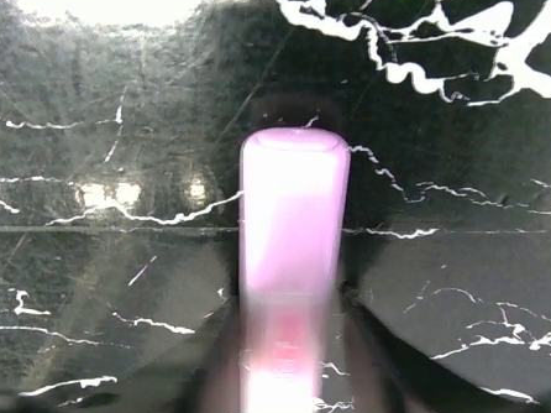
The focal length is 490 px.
How far do the arm's fingertips sit from the pink marker @ (293, 252)? Use cm. 3.4 centimeters
